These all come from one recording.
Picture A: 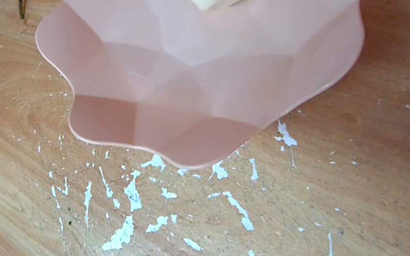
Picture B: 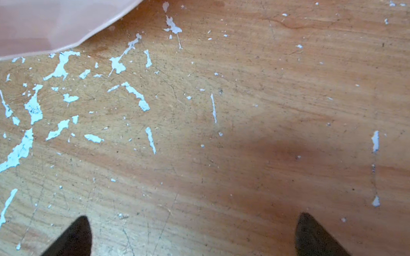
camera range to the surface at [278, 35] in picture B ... 19.1cm
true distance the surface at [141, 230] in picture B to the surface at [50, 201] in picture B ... 7.4cm
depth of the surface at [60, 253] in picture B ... 8.0cm
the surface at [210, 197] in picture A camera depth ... 27.5cm
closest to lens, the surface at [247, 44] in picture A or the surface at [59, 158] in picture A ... the surface at [247, 44] in picture A
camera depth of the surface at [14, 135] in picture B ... 21.2cm
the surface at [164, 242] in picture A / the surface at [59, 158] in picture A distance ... 13.5cm
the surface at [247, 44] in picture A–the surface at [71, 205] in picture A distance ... 21.0cm
